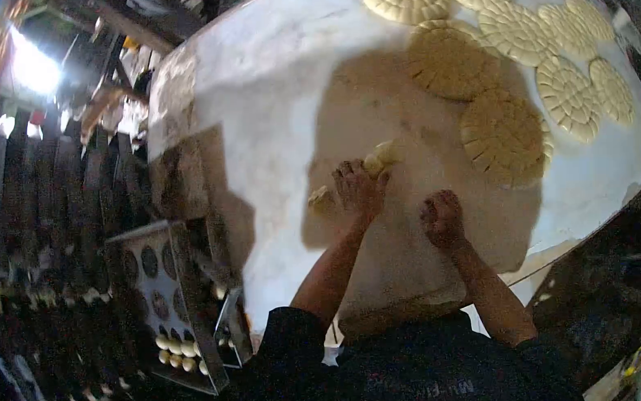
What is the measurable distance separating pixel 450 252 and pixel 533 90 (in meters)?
0.468

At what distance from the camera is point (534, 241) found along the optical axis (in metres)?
0.414

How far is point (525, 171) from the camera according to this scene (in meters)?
0.415

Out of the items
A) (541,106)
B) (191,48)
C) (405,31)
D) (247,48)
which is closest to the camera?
(541,106)

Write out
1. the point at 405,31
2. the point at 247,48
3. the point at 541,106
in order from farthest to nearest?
1. the point at 247,48
2. the point at 405,31
3. the point at 541,106

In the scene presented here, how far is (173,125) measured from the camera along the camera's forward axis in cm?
75.6

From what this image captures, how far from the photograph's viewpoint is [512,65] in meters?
0.434

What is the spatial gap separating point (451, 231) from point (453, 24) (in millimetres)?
555

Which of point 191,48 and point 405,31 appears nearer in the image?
point 405,31

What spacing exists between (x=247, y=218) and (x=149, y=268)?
12.93 inches

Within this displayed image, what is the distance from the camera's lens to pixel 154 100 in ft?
2.726

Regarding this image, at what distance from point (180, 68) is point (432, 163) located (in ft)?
3.242

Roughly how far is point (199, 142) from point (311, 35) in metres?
0.472

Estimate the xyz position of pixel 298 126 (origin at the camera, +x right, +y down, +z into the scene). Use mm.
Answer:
(-56, -184, 610)

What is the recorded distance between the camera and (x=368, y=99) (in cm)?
55.2

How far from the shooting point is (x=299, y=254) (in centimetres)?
58.3

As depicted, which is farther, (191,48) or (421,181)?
(191,48)

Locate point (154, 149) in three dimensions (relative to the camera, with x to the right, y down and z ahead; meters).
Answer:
(-0.624, -0.183, 0.775)

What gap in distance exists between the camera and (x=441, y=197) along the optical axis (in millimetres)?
473

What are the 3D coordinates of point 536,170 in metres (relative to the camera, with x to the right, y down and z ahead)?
(0.486, -0.063, 0.406)

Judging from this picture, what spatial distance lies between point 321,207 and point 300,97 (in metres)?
0.297

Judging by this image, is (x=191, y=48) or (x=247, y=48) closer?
(x=247, y=48)

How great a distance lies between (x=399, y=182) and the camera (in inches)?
19.77
